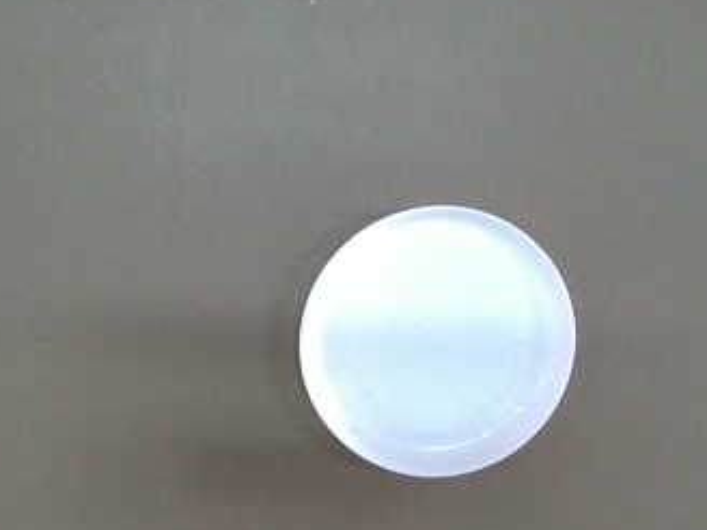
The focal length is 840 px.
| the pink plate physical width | 18.5 cm |
